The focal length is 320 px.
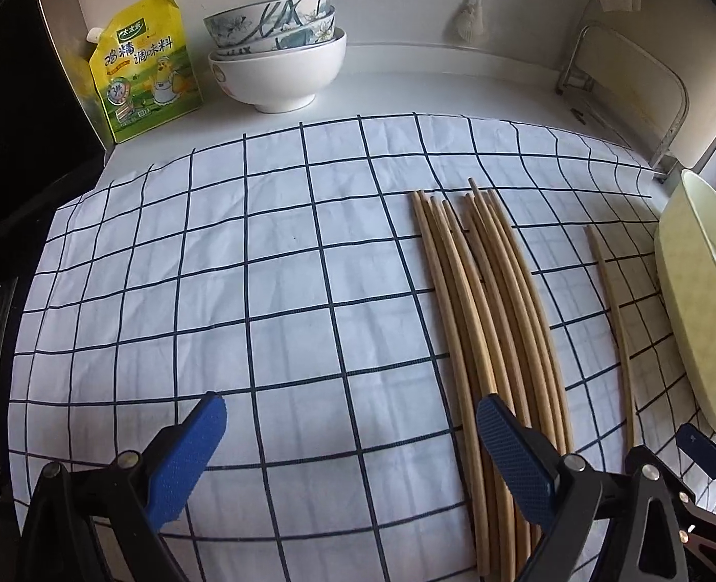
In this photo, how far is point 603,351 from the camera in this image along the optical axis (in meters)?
0.159

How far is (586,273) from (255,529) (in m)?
0.265

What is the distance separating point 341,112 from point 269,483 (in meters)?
0.313

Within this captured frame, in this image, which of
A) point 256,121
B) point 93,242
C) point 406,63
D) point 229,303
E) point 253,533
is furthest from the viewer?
point 406,63

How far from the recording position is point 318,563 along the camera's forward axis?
104mm

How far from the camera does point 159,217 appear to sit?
0.662ft

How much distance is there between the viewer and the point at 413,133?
23.1 centimetres

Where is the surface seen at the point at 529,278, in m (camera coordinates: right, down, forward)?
(0.109, -0.009, 0.178)

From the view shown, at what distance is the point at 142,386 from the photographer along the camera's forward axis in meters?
0.143

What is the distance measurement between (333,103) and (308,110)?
3.0 centimetres

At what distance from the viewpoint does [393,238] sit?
194 millimetres

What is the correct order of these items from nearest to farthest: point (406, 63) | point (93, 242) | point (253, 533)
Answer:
1. point (253, 533)
2. point (93, 242)
3. point (406, 63)

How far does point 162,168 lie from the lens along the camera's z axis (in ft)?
0.710

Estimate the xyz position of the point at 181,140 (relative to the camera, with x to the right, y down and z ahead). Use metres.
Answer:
(-0.184, -0.161, 0.264)

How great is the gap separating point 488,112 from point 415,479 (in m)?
0.363

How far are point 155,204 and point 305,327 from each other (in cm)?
16.7

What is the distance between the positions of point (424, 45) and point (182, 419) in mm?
466

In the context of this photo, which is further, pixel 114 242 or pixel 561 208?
pixel 561 208

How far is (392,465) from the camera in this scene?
130mm

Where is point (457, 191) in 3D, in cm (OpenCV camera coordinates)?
(7.4, -7.5, 21.8)

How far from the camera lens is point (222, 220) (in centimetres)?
19.9

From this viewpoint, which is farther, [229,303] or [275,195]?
[275,195]

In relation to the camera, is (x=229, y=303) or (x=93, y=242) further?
(x=93, y=242)
